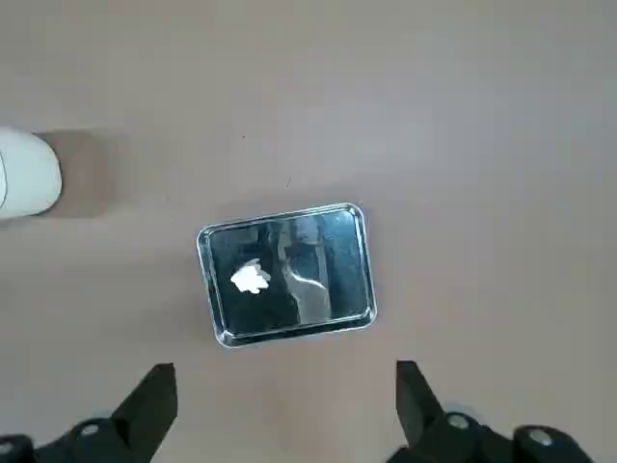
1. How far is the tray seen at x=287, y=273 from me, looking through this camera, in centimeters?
60.3
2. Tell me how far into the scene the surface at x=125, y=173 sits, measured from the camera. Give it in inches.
23.2
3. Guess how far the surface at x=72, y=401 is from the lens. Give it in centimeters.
63.5
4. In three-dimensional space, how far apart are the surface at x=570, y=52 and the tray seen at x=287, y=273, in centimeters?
55.2
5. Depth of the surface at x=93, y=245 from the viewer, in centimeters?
60.2
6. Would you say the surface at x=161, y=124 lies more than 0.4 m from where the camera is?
yes
